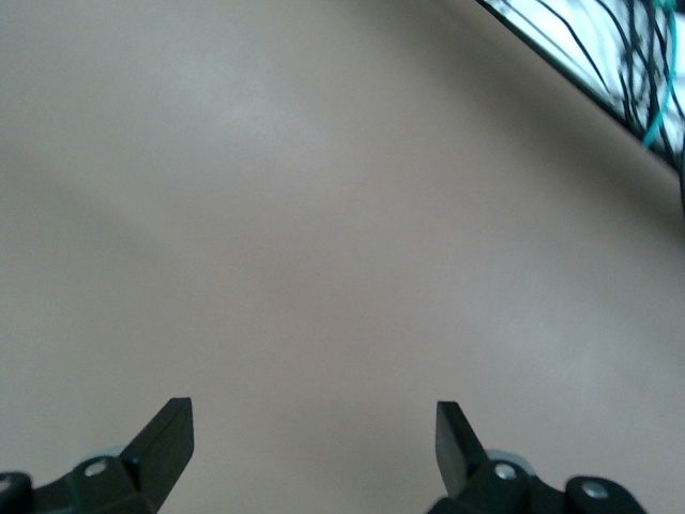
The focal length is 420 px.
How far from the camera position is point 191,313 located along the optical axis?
1.875 ft

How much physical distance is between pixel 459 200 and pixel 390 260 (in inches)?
5.05

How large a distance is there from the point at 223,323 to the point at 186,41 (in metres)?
0.389

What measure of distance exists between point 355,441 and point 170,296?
328 millimetres

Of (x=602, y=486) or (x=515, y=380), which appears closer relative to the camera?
(x=602, y=486)

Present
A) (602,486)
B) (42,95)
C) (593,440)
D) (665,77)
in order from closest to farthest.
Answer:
(602,486) < (665,77) < (42,95) < (593,440)

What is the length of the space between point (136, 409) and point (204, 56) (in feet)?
1.626

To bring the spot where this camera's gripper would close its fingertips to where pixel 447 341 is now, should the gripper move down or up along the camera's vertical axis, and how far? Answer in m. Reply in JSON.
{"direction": "down", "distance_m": 0.056}

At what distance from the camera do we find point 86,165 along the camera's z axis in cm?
55.9

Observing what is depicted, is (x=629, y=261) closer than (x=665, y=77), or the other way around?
(x=665, y=77)

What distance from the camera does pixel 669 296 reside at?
589 mm

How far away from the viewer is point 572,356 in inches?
23.11

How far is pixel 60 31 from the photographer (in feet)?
1.812

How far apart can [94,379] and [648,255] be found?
79.9cm

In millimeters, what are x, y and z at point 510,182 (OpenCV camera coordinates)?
(231, -107, 578)

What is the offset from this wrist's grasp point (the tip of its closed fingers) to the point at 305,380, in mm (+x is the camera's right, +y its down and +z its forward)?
(-45, 111, 414)

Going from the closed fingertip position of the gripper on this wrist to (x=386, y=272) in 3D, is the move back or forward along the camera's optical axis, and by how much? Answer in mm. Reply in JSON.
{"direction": "forward", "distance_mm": 414}

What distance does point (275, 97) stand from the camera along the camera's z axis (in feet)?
1.851

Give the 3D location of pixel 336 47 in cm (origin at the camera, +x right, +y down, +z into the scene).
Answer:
(-1.2, -28.9, 56.4)

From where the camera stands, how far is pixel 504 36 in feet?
1.758

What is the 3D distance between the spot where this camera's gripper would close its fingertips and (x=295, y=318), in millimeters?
418

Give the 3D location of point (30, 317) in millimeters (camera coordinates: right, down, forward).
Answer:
(-433, 81, 564)

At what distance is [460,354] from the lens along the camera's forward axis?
0.583m

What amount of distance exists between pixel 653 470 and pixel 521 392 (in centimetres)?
22.8

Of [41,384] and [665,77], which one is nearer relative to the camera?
[665,77]

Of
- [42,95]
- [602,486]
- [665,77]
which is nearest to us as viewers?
[602,486]

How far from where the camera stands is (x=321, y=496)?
22.79 inches
